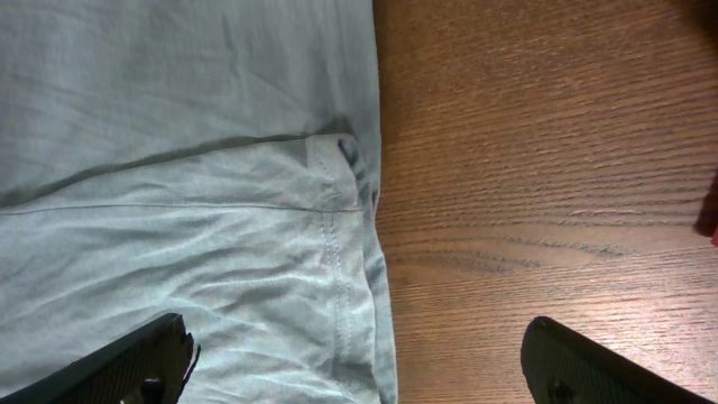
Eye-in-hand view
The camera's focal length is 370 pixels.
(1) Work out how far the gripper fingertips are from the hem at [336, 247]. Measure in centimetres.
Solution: Roughly 8.6 cm.
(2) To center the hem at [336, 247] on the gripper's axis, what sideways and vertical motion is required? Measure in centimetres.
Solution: Left 1.0 cm; down 2.4 cm.
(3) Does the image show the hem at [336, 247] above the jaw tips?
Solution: Yes.
